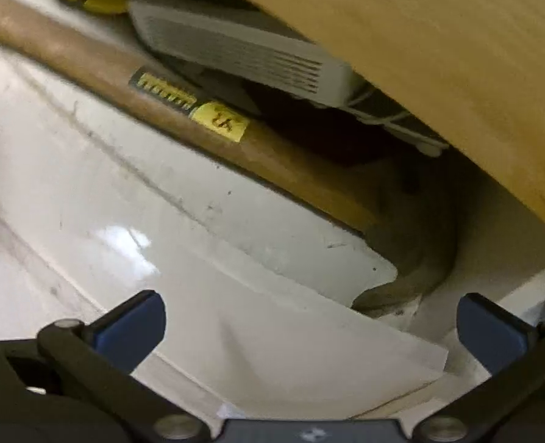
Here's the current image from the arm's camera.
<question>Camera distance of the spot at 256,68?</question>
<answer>226 mm</answer>
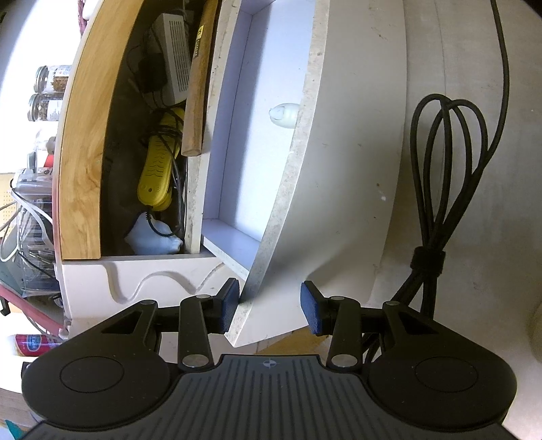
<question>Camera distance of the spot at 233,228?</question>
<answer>384 mm</answer>
